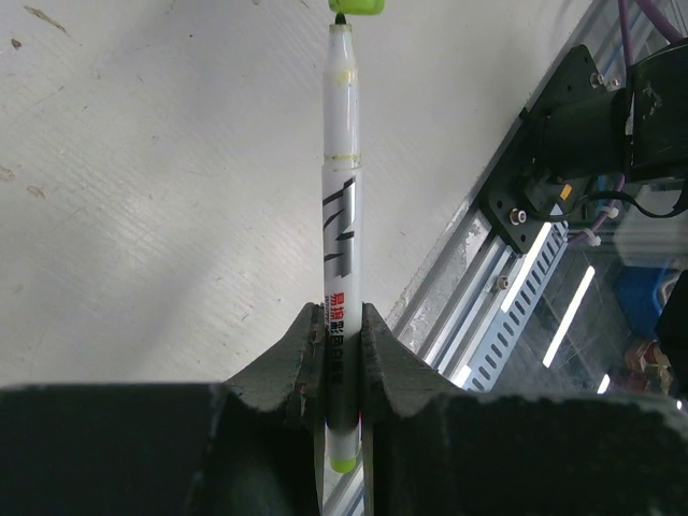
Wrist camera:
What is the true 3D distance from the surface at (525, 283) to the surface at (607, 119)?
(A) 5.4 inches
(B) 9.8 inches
(A) 5.4 inches
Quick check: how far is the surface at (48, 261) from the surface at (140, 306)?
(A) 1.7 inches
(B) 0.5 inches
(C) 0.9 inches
(A) 1.7 inches
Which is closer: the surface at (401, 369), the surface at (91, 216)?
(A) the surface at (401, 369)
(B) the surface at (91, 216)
(A) the surface at (401, 369)
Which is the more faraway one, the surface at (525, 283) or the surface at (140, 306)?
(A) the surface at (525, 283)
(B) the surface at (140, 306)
(A) the surface at (525, 283)
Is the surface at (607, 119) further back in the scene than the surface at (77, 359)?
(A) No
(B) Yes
(B) Yes
